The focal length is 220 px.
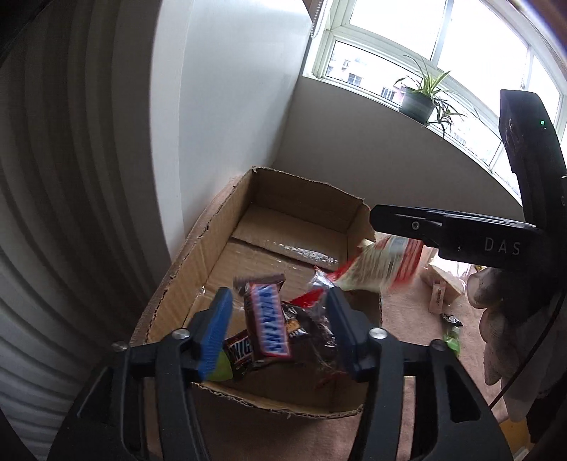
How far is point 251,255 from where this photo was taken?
0.252 meters

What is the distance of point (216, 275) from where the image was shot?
0.737 ft

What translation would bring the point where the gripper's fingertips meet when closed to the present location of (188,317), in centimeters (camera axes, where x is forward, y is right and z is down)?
(5.0, -8.4, 4.1)

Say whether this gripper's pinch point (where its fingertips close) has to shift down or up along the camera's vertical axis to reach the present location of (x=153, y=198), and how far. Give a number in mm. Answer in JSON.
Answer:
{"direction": "up", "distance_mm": 63}

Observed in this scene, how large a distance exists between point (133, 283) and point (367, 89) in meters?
1.514

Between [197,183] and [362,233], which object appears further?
[362,233]

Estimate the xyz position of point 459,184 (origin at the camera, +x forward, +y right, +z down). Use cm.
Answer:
(63.3, 71.9, -20.3)

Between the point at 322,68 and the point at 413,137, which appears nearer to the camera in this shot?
the point at 413,137

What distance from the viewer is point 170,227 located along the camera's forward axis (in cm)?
17.9

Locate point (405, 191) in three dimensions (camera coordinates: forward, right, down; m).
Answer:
(0.727, 0.482, -0.170)

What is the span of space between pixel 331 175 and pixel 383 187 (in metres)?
0.206

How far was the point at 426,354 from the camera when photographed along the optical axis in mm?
60

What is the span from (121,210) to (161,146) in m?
0.088

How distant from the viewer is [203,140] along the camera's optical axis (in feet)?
0.658

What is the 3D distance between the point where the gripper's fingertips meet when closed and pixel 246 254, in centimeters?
12.9

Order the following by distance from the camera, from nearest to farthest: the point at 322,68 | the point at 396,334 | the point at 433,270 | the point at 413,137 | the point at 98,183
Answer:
the point at 98,183, the point at 396,334, the point at 433,270, the point at 413,137, the point at 322,68

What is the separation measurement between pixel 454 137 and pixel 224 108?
1661mm

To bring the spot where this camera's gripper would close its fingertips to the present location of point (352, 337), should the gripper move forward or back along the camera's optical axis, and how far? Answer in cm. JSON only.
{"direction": "back", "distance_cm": 5.5}

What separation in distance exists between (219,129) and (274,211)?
138 mm

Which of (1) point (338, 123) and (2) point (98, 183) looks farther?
(1) point (338, 123)

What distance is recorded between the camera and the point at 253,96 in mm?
292

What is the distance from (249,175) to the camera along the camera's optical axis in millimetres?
269

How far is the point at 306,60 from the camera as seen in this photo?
0.522 meters

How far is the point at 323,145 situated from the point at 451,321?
2.146ft

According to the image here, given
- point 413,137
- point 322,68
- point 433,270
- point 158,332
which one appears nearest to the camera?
point 158,332

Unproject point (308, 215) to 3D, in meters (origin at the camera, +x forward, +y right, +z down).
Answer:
(0.310, 0.042, -0.029)

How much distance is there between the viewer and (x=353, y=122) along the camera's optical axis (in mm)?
624
